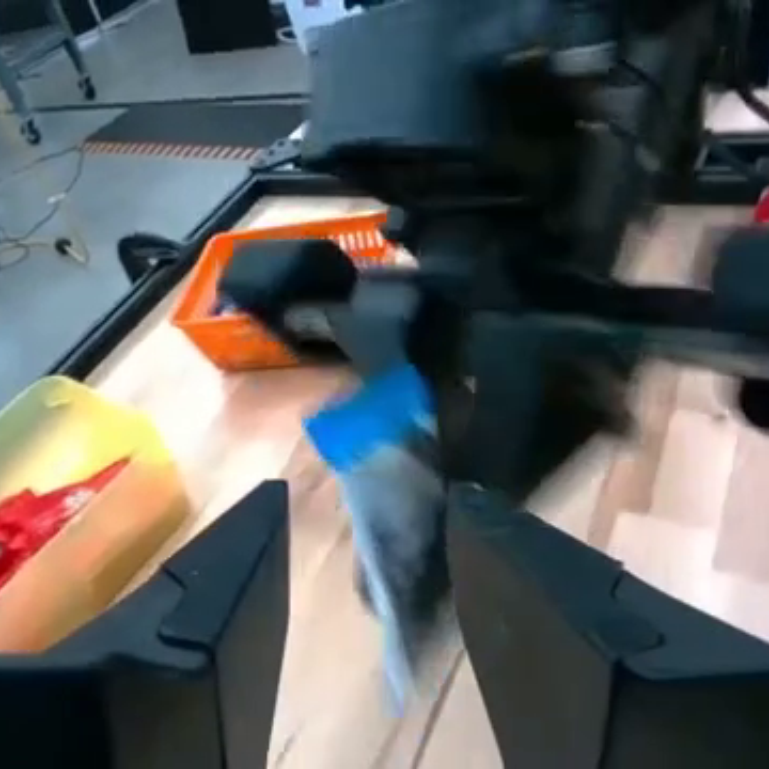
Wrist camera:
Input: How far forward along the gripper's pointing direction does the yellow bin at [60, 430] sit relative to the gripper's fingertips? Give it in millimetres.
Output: About 333 mm
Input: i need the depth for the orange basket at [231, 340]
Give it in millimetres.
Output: About 477 mm
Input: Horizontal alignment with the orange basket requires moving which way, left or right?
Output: Left
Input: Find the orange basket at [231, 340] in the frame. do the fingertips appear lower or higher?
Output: Lower
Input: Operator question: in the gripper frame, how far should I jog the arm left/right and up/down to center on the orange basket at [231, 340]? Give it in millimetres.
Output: Left by 63 mm and down by 75 mm
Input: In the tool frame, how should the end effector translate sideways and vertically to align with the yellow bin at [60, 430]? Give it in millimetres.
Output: Left by 178 mm and down by 129 mm
